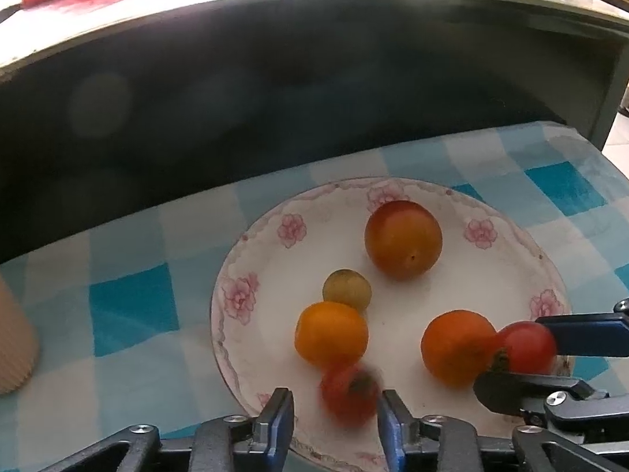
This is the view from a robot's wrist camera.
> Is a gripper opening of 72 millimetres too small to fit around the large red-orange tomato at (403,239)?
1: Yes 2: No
2: No
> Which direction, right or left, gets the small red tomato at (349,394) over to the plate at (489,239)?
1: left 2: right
2: right
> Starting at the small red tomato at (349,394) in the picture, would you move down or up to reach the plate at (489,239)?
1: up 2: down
1: up
